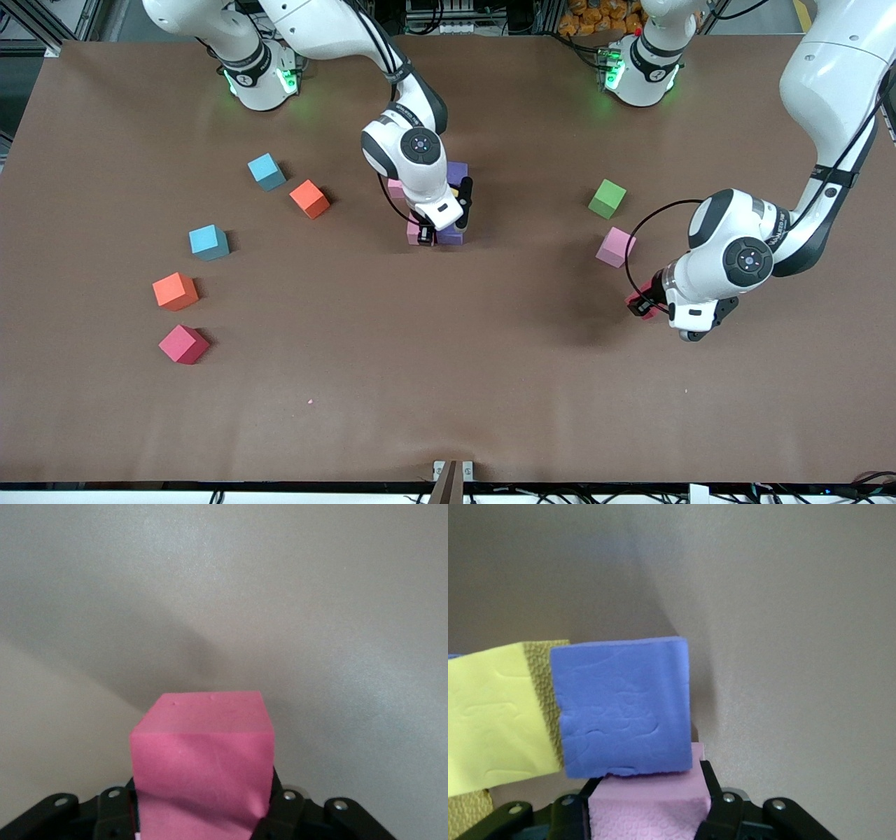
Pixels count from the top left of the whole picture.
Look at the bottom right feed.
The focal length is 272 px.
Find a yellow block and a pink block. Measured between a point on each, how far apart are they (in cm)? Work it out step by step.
Yellow block: pixel (496, 720), depth ≈ 11.7 cm
Pink block: pixel (647, 801), depth ≈ 11.2 cm
Difference in the image plane ≈ 7.4 cm
Depth difference = 11.7 - 11.2 = 0.5 cm
Distance = √(difference in the image plane² + depth difference²) = √(7.4² + 0.5²) = 7.4 cm
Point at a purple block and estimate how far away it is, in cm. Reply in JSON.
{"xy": [623, 713], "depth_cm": 11.9}
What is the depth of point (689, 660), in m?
0.18
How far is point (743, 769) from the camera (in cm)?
18.6
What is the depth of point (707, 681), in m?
0.18
